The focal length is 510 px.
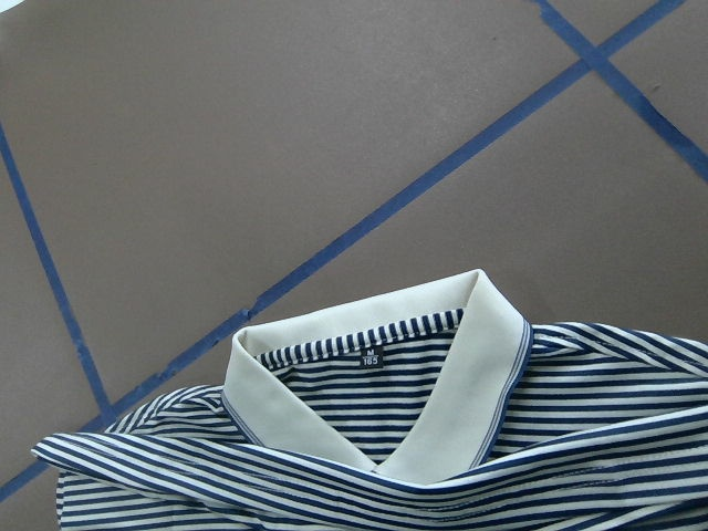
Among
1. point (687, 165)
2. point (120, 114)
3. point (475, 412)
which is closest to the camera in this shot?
point (475, 412)

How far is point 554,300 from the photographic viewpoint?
0.286m

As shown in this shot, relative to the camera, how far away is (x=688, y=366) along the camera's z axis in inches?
9.52

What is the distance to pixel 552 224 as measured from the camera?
29.5cm

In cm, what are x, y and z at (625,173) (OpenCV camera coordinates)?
(15.2, -5.1, 28.8)

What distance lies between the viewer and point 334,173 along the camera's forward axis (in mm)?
347

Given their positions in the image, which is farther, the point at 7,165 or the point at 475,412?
the point at 7,165

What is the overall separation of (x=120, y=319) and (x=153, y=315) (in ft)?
0.096

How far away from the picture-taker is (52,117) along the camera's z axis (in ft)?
1.458

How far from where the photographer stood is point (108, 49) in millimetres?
441

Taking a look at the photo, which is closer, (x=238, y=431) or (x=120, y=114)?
(x=238, y=431)

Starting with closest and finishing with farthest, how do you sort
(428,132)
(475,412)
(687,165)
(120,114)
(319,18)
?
(475,412)
(687,165)
(428,132)
(319,18)
(120,114)

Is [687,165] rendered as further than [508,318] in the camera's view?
Yes

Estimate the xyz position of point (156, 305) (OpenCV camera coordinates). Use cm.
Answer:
(-14.3, 3.0, 36.8)

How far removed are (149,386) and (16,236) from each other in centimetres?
19.4

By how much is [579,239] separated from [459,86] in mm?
124

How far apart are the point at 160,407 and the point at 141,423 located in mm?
17

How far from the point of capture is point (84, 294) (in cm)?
39.1

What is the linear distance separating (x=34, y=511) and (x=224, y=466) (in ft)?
0.605

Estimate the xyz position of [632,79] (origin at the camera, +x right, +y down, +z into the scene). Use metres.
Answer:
(0.162, -0.108, 0.298)

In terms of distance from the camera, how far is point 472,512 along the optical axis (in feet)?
0.803

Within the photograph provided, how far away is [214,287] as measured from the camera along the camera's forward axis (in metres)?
0.357

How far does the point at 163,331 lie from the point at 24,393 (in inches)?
5.08
